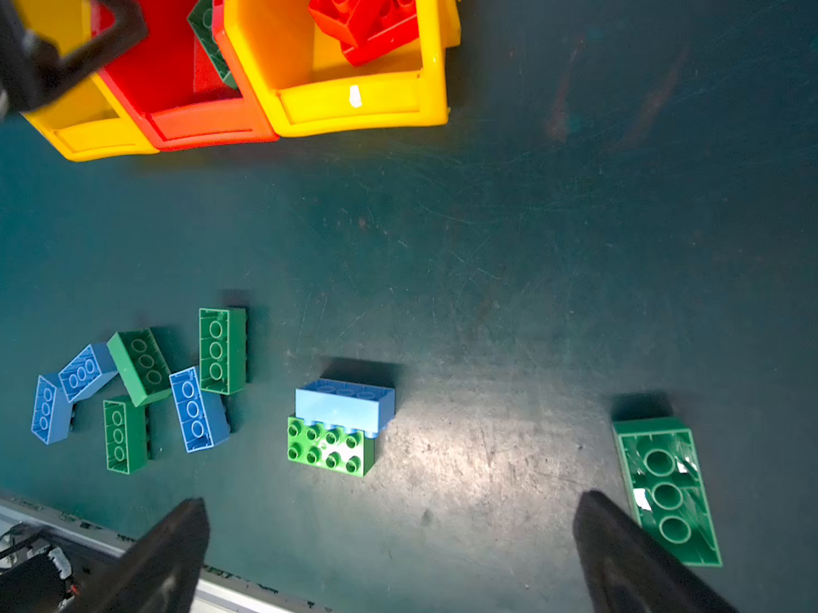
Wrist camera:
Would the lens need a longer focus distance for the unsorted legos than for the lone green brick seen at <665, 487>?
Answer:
Yes
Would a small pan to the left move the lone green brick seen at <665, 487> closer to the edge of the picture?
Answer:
Yes
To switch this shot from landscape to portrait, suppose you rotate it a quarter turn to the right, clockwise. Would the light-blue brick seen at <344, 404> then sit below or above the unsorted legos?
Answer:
Below
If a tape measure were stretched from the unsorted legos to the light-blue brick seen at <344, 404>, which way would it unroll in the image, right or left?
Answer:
Right
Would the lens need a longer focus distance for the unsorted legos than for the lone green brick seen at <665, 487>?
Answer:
Yes
